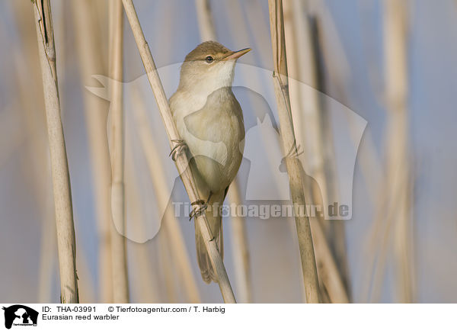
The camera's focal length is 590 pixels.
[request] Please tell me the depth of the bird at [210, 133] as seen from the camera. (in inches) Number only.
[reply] 11.6
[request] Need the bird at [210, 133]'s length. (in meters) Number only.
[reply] 0.120
